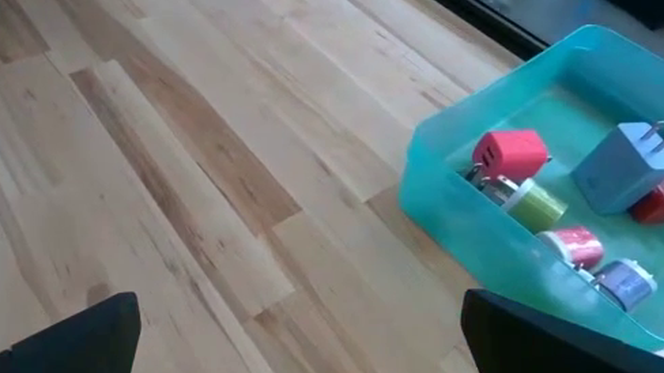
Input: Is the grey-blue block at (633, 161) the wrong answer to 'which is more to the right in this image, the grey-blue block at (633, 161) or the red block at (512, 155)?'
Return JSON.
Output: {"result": "no"}
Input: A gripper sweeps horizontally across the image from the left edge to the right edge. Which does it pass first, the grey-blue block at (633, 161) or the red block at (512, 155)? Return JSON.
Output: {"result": "the red block"}
